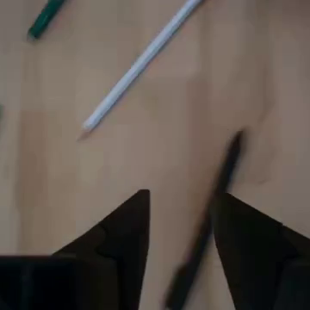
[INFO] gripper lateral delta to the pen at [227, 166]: Right 1.4 inches.
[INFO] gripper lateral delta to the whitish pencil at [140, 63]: Left 1.0 inches.
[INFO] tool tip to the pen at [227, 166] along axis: 3.2 inches.
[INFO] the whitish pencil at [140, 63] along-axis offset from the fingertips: 4.6 inches.
